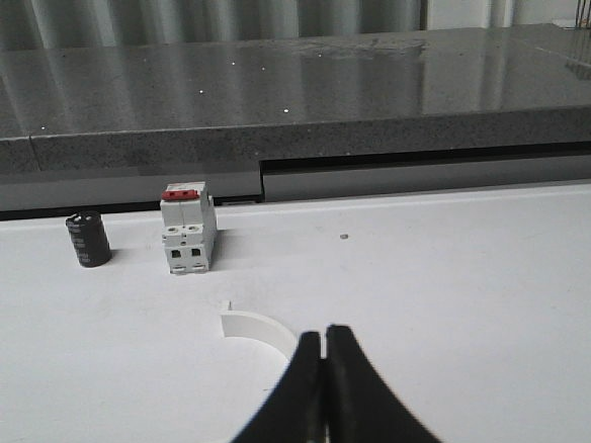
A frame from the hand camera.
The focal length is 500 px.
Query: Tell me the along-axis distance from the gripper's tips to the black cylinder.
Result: 0.333m
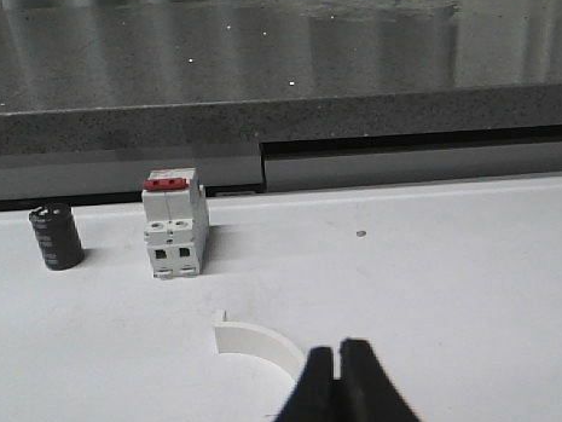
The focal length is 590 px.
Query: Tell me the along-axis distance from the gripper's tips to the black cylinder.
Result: 0.333m
